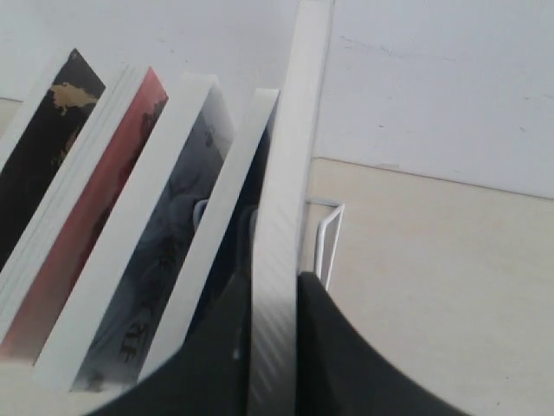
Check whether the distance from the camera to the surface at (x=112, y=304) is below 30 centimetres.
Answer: Yes
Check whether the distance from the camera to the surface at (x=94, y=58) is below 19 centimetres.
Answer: No
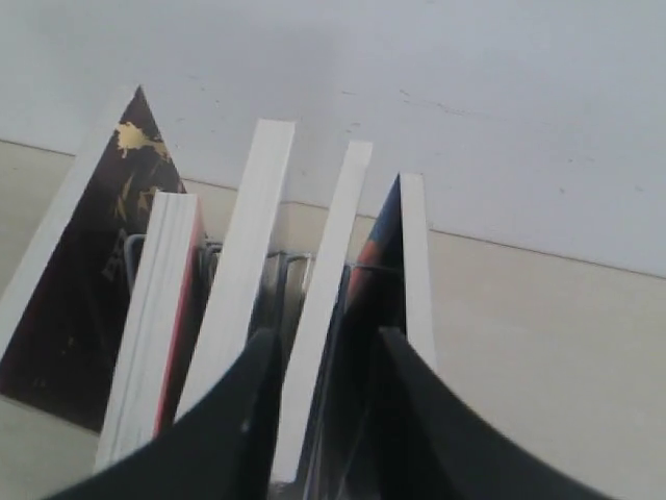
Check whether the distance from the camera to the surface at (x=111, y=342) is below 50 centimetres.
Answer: Yes
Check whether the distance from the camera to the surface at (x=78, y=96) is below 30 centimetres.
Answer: No
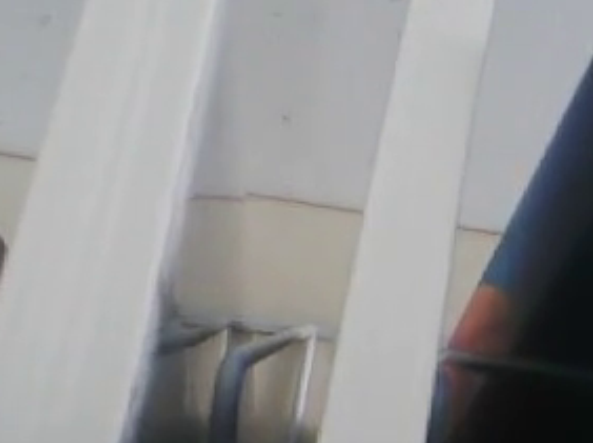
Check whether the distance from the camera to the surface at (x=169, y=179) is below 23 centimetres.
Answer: Yes
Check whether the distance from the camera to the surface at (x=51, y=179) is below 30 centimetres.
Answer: Yes
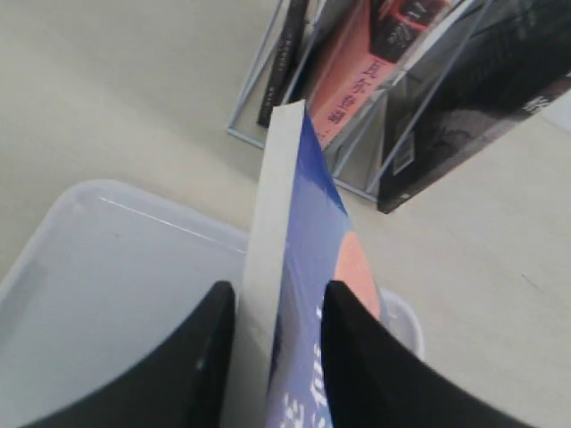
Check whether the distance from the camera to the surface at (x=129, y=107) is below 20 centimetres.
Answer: No
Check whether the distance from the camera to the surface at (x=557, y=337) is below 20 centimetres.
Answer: No
